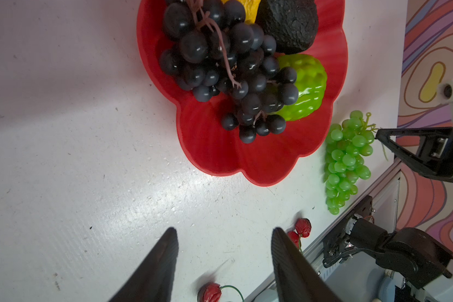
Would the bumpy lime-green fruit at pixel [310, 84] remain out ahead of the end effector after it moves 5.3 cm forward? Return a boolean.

true

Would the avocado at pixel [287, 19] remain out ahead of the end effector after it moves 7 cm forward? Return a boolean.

true

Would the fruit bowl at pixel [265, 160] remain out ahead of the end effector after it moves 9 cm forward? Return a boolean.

true

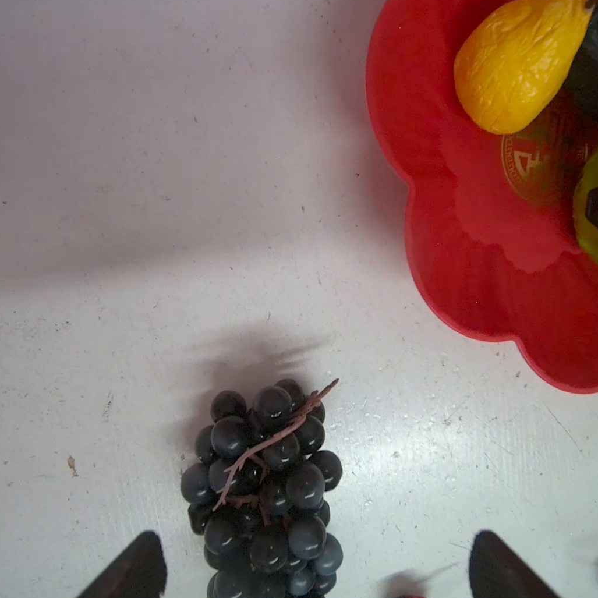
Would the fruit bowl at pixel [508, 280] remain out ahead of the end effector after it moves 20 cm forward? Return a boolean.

false

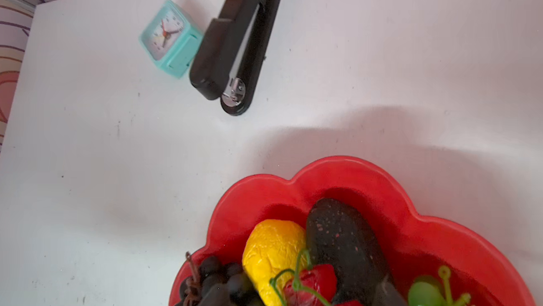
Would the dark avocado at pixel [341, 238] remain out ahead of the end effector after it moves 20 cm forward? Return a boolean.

false

